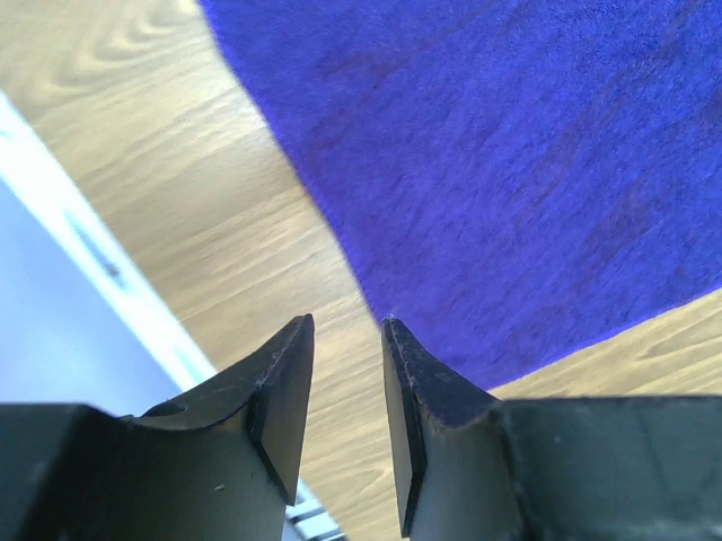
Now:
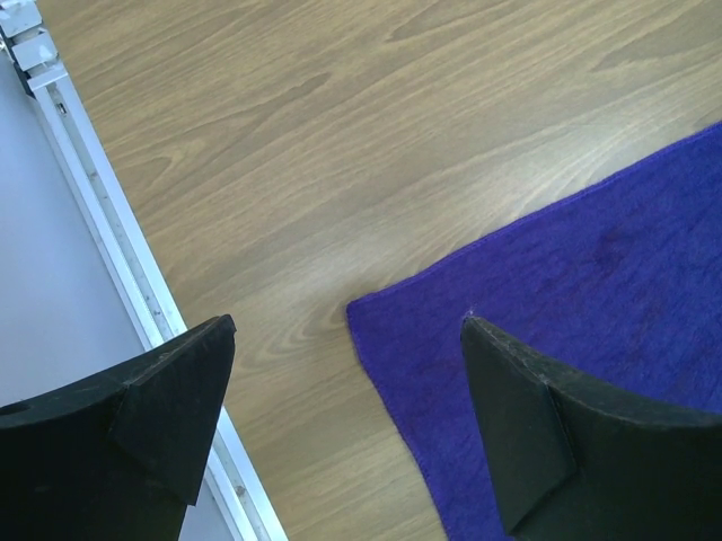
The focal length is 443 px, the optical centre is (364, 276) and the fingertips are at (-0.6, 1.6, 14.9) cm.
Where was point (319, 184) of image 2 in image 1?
out of view
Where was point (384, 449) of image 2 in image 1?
[297, 212]
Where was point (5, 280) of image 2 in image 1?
out of view
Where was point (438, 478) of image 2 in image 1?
[355, 236]
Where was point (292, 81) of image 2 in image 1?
out of view
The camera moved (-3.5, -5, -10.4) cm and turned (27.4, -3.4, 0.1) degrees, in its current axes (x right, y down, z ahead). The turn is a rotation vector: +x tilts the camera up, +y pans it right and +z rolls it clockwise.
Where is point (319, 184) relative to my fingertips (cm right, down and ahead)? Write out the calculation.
Match in image 1: out of view, so can't triangulate
Depth by eye ≈ 32.7 cm
Right of the camera = (x - centre x) * depth / focal length = (319 - 364) * 32.7 / 443 = -3.3 cm
Down from the camera = (y - centre y) * depth / focal length = (184 - 276) * 32.7 / 443 = -6.8 cm
From the fingertips = (right, down, depth) - fingertips = (-3.3, -6.8, 32.7) - (-0.6, 1.6, 14.9) = (-2.7, -8.4, 17.8) cm
Between the fingers? no
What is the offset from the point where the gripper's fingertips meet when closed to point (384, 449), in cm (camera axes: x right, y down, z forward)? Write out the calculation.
Match in image 1: (297, 212)
Lens distortion: small
Corrected for the turn = (297, 212) rotated by (-27.4, 3.4, -0.1) degrees = (322, 430)
Disparity in x = 322 - 384 = -62 px
Pixels from centre = 322 - 364 = -42 px
Depth = (focal length * move right - pixels from centre * move ahead) / disparity = (443 * (-3.5) - (-42) * (-10.4)) / (-62) = (-1550.5 - 436.8) / (-62) = -1987.3 / (-62) = 32.1 cm
Right of the camera = (x - centre x) * depth / focal length = (384 - 364) * 32.1 / 443 = 1.4 cm
Down from the camera = (y - centre y) * depth / focal length = (449 - 276) * 32.1 / 443 = 12.5 cm
From the fingertips = (right, down, depth) - fingertips = (1.4, 12.5, 32.1) - (-0.6, 1.6, 14.9) = (2.0, 10.9, 17.2) cm
Between the fingers? no
